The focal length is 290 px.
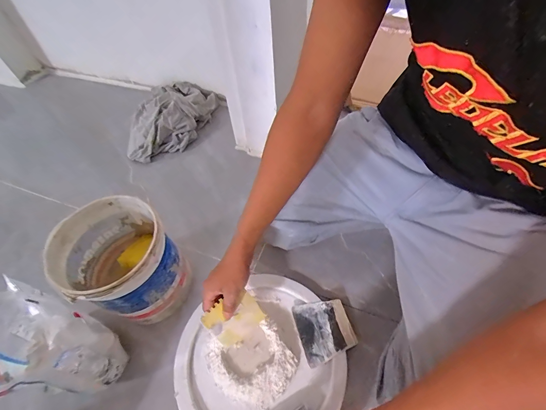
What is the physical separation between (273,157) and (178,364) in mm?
403

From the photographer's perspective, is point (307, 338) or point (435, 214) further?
point (307, 338)

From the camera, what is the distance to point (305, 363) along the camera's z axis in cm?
51.4

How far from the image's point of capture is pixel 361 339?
54.5cm

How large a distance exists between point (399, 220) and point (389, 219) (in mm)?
17

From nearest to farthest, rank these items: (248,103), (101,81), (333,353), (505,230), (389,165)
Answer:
(505,230), (389,165), (333,353), (248,103), (101,81)

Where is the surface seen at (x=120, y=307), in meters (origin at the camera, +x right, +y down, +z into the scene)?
(-0.258, 0.173, 0.488)

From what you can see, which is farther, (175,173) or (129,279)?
(175,173)

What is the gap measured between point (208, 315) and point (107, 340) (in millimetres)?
186

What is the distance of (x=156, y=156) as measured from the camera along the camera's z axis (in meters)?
0.860

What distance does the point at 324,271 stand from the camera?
2.015 ft

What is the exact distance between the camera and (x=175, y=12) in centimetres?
64.0

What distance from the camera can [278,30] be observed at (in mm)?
538

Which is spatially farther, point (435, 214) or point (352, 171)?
point (352, 171)

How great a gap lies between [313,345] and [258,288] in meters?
0.153

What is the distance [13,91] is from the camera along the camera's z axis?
1.340 m

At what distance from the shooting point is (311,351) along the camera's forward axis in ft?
1.702

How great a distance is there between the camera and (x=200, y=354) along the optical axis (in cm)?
54.0

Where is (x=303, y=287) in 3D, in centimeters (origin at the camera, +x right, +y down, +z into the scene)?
(6.3, 16.9, 58.9)

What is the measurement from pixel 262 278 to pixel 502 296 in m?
0.396

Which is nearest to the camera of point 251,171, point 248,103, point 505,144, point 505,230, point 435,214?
point 505,144

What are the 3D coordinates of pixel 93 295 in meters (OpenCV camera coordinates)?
(-0.260, 0.132, 0.417)

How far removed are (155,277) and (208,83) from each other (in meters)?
0.746
